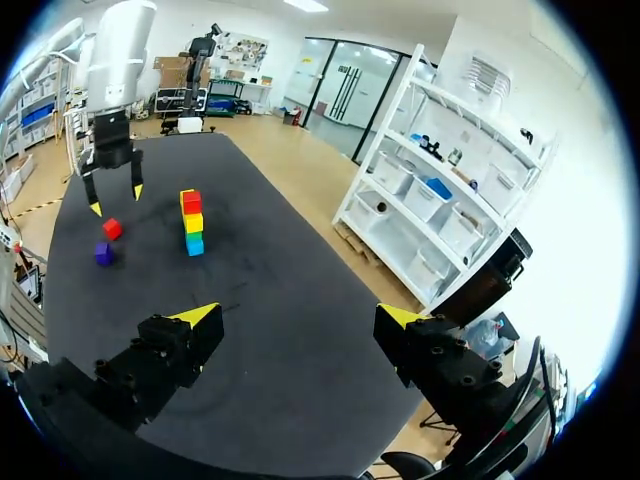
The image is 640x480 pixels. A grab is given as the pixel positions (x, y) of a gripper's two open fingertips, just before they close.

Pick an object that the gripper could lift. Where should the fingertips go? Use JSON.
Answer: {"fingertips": [[178, 214], [205, 209]]}

